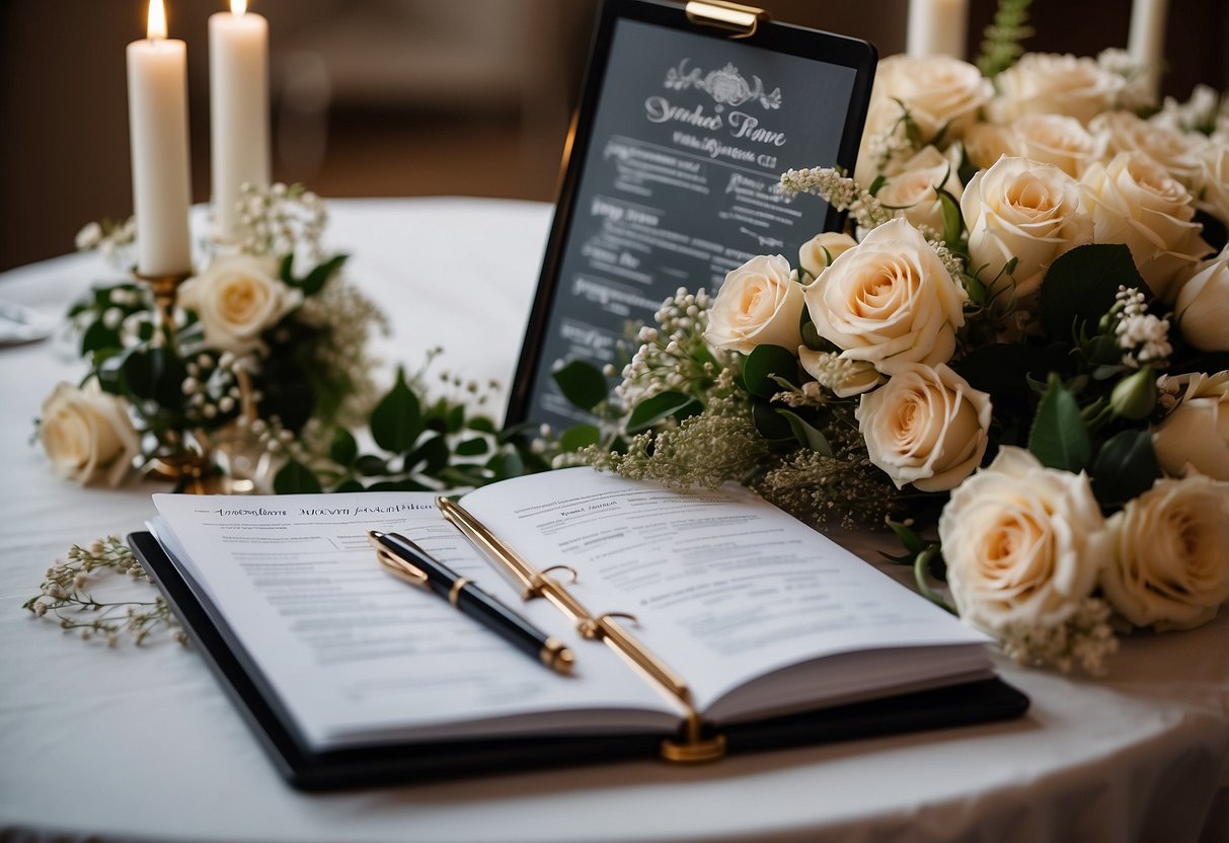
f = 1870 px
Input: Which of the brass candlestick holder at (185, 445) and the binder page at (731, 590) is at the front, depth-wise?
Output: The binder page sits closer.
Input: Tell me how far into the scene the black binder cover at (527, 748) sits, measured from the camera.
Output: Depth: 78.3 centimetres.
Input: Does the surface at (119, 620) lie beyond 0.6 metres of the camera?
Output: Yes
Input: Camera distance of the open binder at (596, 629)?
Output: 84.6 centimetres, roughly.
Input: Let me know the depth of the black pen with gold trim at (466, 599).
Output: Approximately 86.1 centimetres.
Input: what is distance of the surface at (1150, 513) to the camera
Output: The camera is 85.5 centimetres from the surface at (1150, 513).
